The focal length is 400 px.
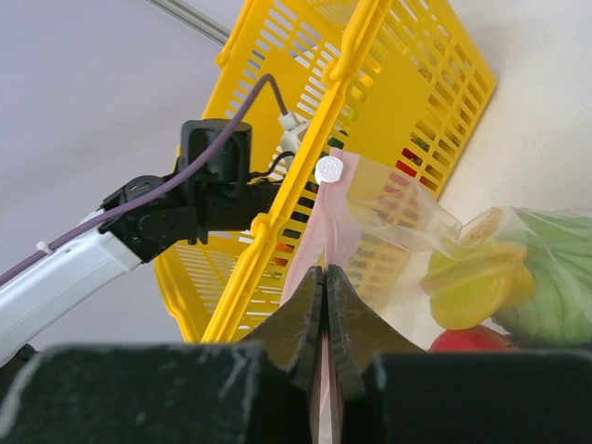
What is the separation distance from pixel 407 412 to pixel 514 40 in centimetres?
57.4

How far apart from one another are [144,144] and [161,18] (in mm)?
271

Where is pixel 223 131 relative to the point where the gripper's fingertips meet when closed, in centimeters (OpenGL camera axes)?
(-8.1, 10.6, -24.6)

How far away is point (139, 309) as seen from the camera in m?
0.907

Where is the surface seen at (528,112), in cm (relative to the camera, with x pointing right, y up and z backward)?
(26.6, 12.5, -43.4)

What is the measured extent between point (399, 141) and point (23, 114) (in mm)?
734

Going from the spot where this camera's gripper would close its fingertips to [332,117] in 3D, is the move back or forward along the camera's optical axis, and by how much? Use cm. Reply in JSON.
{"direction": "forward", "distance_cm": 19.1}

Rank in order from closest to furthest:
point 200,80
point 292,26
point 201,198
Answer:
point 201,198
point 292,26
point 200,80

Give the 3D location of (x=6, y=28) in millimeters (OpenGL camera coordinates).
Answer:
(-516, 346, -757)

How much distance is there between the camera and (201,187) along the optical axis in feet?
1.345

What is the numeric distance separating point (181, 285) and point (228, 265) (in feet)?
0.463

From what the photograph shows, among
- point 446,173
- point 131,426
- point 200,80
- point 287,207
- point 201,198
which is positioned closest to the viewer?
point 131,426

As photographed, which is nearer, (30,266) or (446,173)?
(30,266)

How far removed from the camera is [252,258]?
1.178ft

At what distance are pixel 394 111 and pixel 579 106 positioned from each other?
0.652ft

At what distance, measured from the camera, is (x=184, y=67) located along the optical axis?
0.923 metres

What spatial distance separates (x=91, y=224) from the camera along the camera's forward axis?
1.303ft

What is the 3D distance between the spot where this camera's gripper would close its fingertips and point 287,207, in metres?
0.211

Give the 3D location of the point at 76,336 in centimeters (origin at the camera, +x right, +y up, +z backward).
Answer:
(-45.1, -23.6, -85.5)

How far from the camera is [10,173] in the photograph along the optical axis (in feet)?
2.601

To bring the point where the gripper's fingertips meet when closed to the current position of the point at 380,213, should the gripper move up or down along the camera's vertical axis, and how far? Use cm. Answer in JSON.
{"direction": "up", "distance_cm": 2.3}

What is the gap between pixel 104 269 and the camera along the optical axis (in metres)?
0.399

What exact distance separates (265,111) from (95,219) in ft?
1.040

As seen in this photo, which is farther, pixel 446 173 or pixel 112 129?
pixel 112 129

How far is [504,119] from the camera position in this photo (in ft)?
1.494

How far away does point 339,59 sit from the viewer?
32.5 cm
